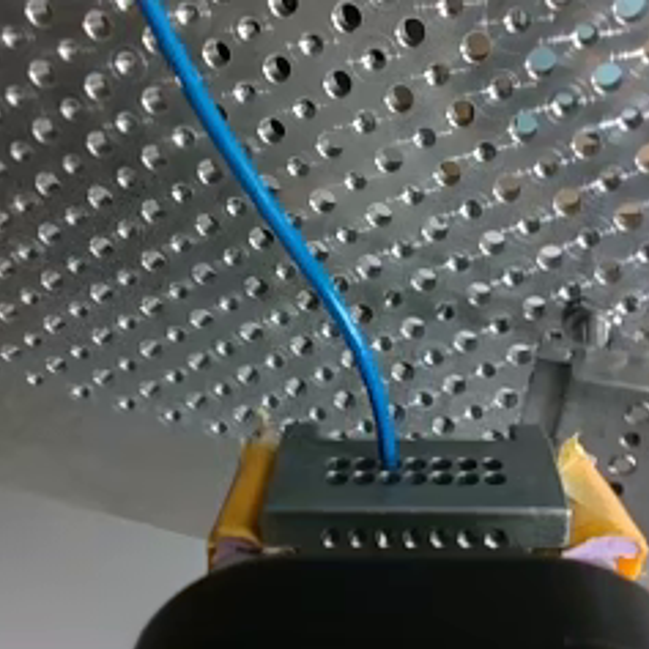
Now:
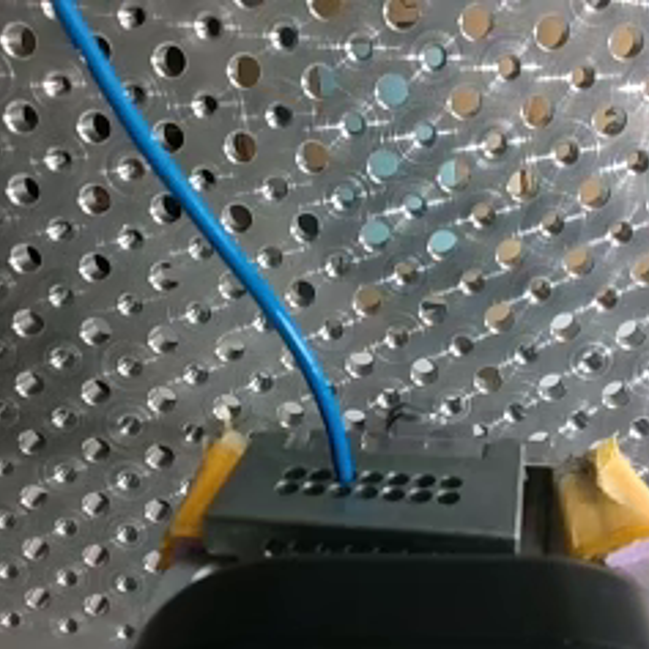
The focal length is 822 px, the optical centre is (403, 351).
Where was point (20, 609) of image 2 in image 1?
[229, 420]
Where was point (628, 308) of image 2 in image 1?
out of view
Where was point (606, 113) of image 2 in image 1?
out of view
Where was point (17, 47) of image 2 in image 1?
out of view
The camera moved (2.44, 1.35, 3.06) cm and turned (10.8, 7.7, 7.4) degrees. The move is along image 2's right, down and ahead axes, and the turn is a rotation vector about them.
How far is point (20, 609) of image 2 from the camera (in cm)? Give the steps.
In image 1: (229, 420)
Lens distortion: small
Without the rotation = (229, 420) rotated by (-10.8, -7.7, -7.4) degrees = (122, 618)
Disparity in x = 122 - 20 = 102 px
Pixels from centre = 122 - 403 = -281 px
Depth = (focal length * move right - pixels from centre * move ahead) / disparity = (822 * 2.44 - (-281) * 3.06) / 102 = (2005.68 - (-859.86)) / 102 = 2865.54 / 102 = 28.1 cm
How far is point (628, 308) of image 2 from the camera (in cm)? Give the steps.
In image 1: out of view, so can't triangulate
Depth by eye ~ 24.8 cm
